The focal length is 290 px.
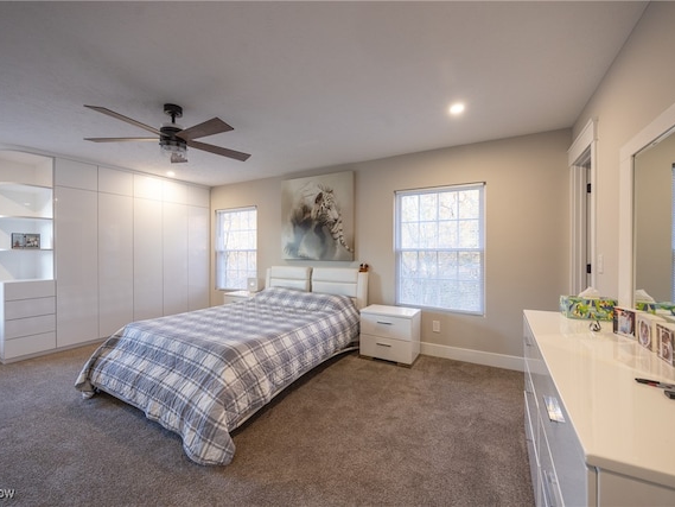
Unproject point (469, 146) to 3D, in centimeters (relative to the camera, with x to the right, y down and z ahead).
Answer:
(150, -122, 333)

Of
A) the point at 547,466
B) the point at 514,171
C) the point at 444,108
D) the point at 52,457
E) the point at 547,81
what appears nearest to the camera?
the point at 547,466

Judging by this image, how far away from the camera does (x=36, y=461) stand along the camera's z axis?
5.62ft

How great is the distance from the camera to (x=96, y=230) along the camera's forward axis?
3817 mm

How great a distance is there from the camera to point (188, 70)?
1.91 metres

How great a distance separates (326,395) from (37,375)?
9.89 feet

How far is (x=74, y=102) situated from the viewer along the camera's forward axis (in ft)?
7.49

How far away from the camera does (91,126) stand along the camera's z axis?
2.72 m

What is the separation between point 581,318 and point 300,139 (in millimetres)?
2878

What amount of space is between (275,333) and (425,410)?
4.60 ft

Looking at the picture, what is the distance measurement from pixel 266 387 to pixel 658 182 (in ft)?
8.35

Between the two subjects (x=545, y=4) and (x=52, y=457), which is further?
(x=52, y=457)

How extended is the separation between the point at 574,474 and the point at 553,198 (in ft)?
9.56

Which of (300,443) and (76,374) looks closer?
(300,443)

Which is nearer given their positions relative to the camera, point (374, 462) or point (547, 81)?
point (374, 462)

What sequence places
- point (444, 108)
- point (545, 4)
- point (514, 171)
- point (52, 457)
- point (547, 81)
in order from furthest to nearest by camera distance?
point (514, 171) > point (444, 108) > point (547, 81) > point (52, 457) > point (545, 4)

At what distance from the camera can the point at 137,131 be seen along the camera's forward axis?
2.84 meters

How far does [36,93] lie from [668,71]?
154 inches

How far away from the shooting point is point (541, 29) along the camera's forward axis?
1.63 m

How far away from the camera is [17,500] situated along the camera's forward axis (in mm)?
1453

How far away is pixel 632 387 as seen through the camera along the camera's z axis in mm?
972

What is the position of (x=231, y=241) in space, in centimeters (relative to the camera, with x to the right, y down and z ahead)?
(-198, -22, 527)

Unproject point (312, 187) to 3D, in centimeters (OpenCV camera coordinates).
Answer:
(-38, -98, 422)
